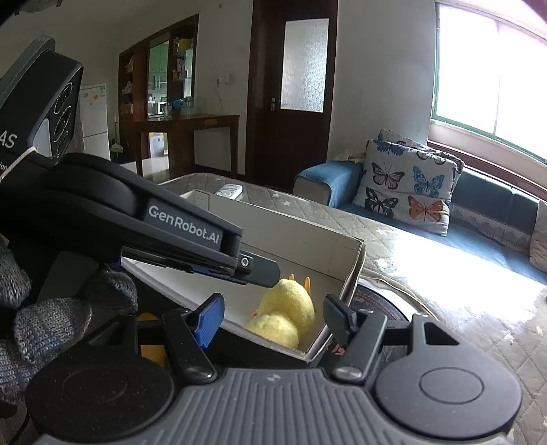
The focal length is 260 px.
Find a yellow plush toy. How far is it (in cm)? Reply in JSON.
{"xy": [285, 314], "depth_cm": 20.8}
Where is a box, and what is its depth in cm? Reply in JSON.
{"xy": [304, 249], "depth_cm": 34.0}
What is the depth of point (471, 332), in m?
0.238
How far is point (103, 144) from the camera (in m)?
3.290
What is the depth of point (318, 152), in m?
2.042
